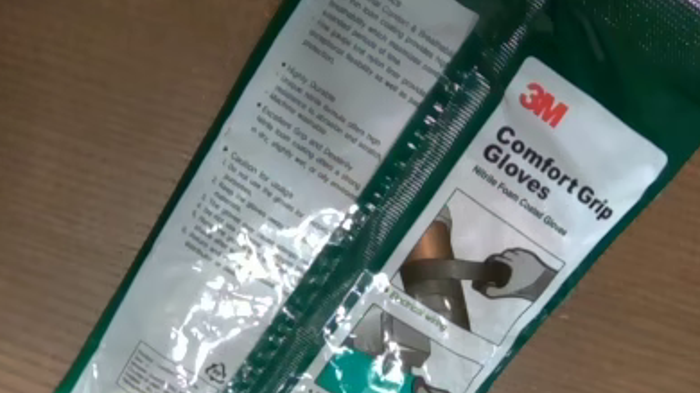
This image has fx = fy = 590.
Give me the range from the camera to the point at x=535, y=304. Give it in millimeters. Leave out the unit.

202

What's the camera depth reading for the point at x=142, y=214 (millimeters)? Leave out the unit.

210

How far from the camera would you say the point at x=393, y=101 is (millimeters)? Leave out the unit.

186

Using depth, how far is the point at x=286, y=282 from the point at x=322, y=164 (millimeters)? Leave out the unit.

42

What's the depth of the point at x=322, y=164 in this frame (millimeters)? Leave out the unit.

190

